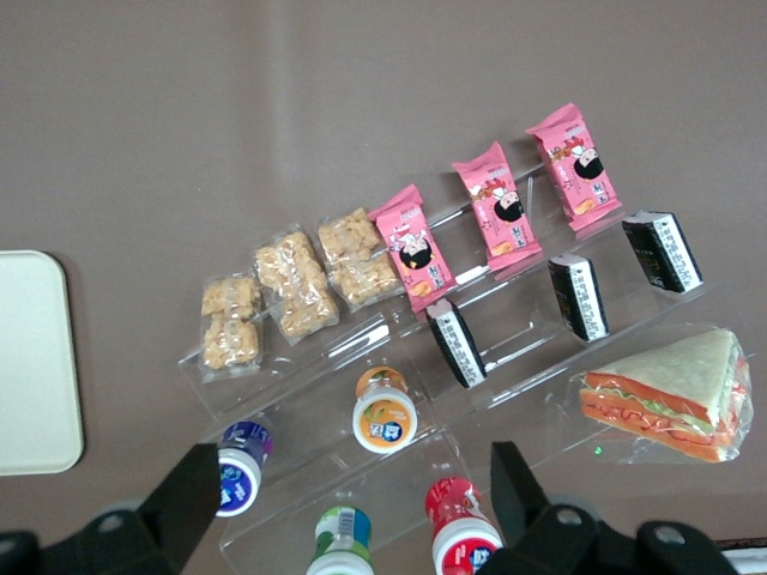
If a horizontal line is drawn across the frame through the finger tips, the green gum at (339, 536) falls below it.
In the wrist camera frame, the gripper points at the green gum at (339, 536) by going down.
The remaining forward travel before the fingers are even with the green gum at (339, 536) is 202 millimeters.
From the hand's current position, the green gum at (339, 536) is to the left.
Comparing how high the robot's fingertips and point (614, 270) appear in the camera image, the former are lower.
